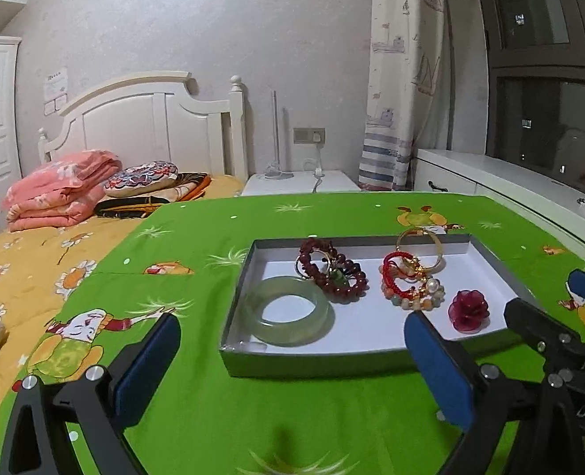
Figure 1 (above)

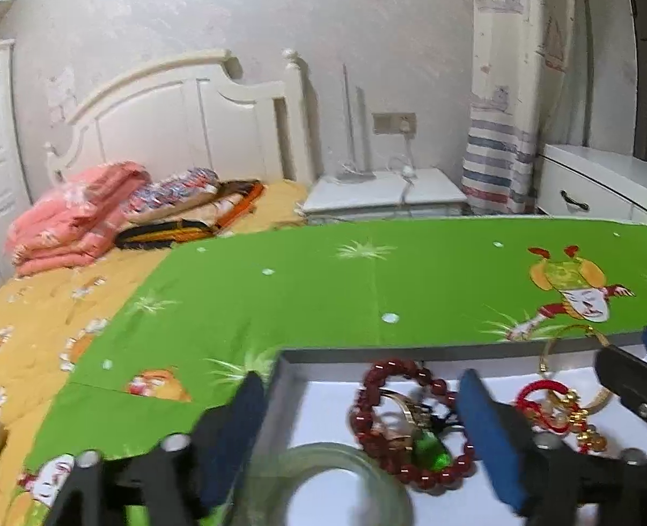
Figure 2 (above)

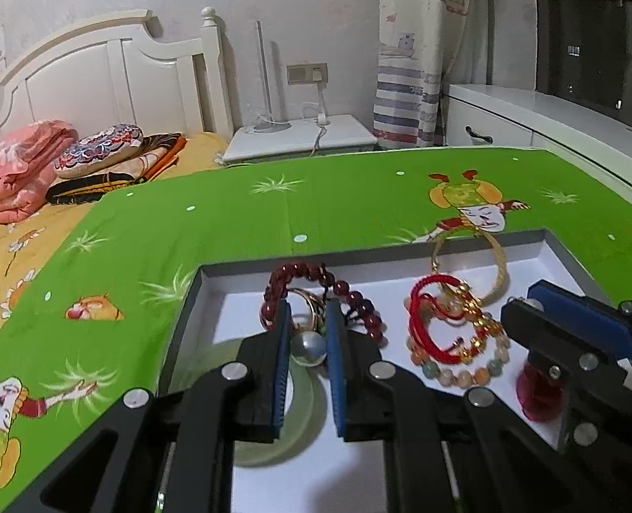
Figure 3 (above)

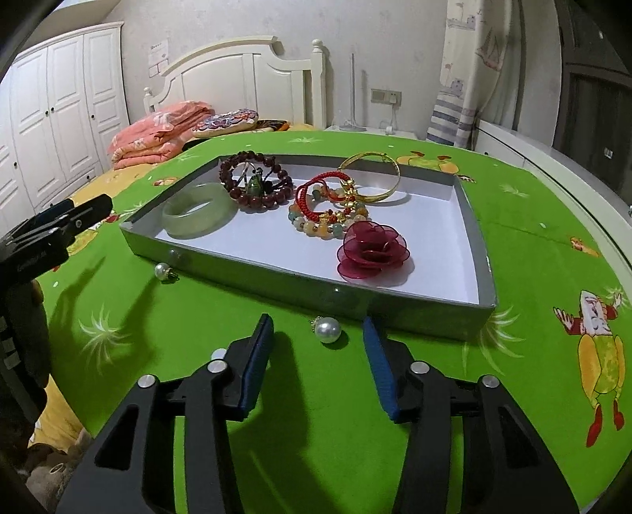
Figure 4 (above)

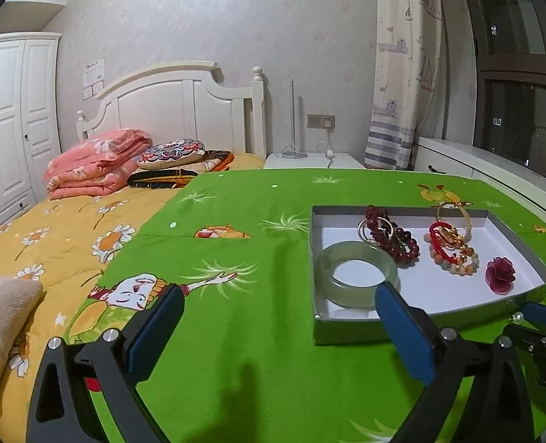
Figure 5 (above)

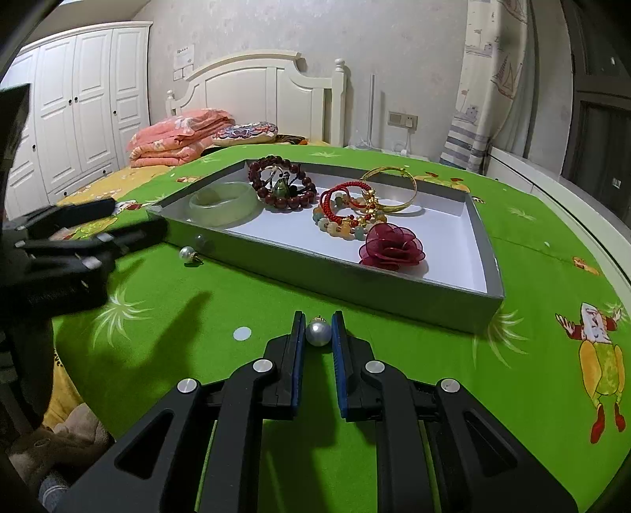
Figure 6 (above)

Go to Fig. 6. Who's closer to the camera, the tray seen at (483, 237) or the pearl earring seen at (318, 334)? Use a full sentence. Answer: The nearer to the camera, of the tray seen at (483, 237) and the pearl earring seen at (318, 334), is the pearl earring.
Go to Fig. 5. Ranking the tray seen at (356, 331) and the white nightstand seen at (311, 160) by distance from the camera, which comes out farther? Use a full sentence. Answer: Between the tray seen at (356, 331) and the white nightstand seen at (311, 160), the object deeper in the scene is the white nightstand.
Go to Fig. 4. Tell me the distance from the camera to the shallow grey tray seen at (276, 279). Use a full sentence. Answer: In camera coordinates, the shallow grey tray seen at (276, 279) has a depth of 127mm.
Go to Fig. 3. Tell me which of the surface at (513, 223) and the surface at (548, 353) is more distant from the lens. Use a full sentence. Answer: Of the pair the surface at (513, 223) and the surface at (548, 353), the one farther out is the surface at (513, 223).
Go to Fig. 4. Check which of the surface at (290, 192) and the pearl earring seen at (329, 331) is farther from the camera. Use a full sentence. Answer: Looking at the surface at (290, 192) and the pearl earring seen at (329, 331), the one further back is the surface at (290, 192).
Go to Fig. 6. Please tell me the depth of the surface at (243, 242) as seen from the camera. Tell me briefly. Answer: The depth of the surface at (243, 242) is 150mm.
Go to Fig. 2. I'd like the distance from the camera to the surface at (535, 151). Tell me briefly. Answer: The surface at (535, 151) sits 749mm from the camera.
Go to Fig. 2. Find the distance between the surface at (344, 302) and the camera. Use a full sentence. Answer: The camera sees the surface at (344, 302) at a depth of 301mm.
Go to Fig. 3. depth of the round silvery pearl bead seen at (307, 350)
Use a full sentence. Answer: The distance between the camera and the round silvery pearl bead seen at (307, 350) comes out to 122mm.
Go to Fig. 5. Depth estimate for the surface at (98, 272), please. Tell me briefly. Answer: From the lens, the surface at (98, 272) is about 465mm away.
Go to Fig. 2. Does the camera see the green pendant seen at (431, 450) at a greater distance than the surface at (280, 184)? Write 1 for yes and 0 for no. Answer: 0
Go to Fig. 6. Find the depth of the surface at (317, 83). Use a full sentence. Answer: The estimated depth of the surface at (317, 83) from the camera is 1178mm.
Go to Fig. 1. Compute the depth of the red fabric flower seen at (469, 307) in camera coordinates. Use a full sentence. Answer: The camera sees the red fabric flower seen at (469, 307) at a depth of 205mm.
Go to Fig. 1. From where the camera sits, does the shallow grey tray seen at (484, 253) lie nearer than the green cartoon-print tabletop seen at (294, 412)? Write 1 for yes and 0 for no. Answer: 0
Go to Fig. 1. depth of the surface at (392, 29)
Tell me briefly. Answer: Measured from the camera, the surface at (392, 29) is 936mm away.
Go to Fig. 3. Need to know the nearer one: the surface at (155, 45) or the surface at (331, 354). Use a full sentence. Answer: When the surface at (155, 45) and the surface at (331, 354) are compared by distance to the camera, the closer is the surface at (331, 354).
